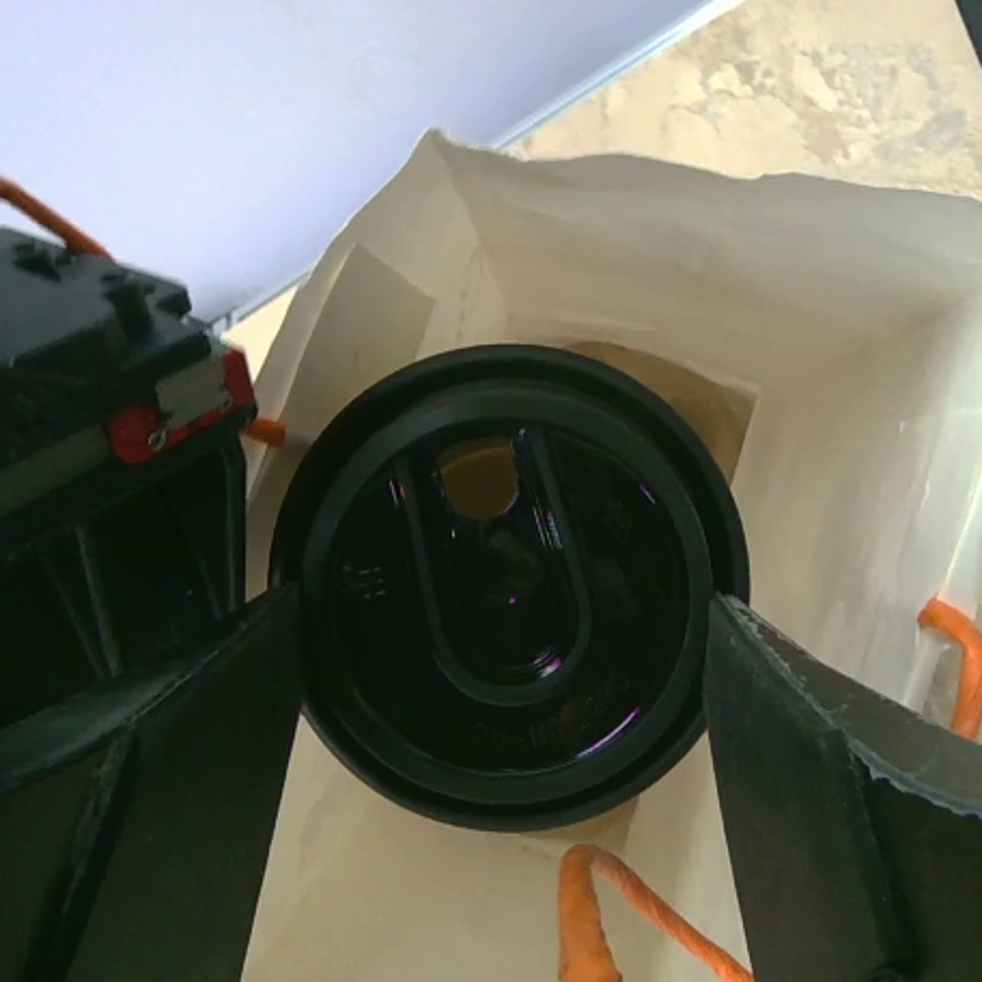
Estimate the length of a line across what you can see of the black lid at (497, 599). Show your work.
Physical span: about 8.4 cm
Opposite edges: (425, 813), (579, 358)
Span in the image = sqrt((579 - 425)^2 + (813 - 358)^2) = 480 px
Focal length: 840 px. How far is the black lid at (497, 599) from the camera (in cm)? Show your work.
Distance from the camera = focal length * physical span / span in the image = 840 * 8.4 / 480 = 14.7 cm
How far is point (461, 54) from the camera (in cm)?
58.5
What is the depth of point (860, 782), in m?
0.072
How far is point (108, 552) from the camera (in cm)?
12.1
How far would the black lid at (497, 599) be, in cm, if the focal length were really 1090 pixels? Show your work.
Distance from the camera = focal length * physical span / span in the image = 1090 * 8.4 / 480 = 19.1 cm
